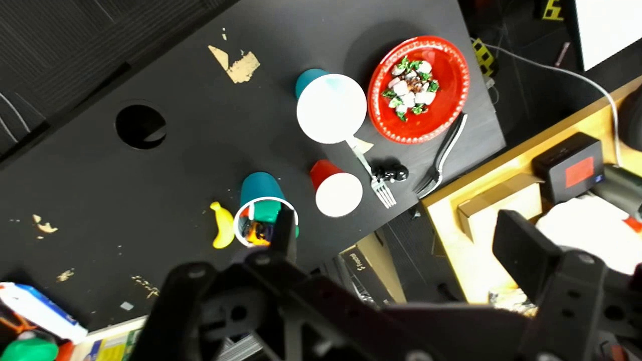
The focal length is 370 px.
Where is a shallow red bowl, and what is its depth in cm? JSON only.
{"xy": [431, 49], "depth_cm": 58.0}
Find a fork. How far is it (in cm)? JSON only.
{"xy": [377, 184], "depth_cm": 73.8}
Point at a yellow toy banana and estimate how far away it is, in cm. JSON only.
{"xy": [223, 238], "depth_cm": 68.8}
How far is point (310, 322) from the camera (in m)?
0.09
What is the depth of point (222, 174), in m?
0.64
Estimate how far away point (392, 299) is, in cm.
102.4
